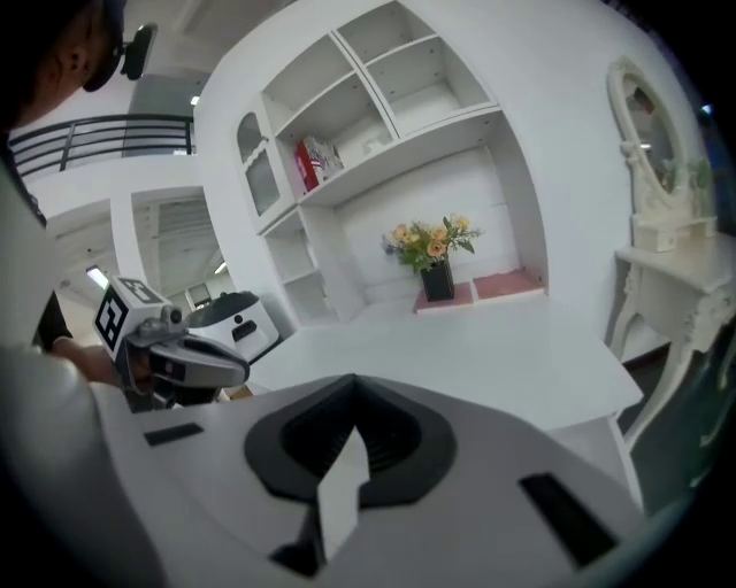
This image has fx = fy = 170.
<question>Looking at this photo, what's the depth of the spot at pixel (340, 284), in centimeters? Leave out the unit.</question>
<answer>72.5</answer>
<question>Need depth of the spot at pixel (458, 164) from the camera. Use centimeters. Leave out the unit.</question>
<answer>51.1</answer>
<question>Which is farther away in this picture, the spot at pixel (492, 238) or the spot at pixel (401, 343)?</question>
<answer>spot at pixel (492, 238)</answer>
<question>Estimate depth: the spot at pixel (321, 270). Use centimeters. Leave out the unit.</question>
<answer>64.0</answer>
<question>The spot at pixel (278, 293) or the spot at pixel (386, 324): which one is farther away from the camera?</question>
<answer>spot at pixel (278, 293)</answer>
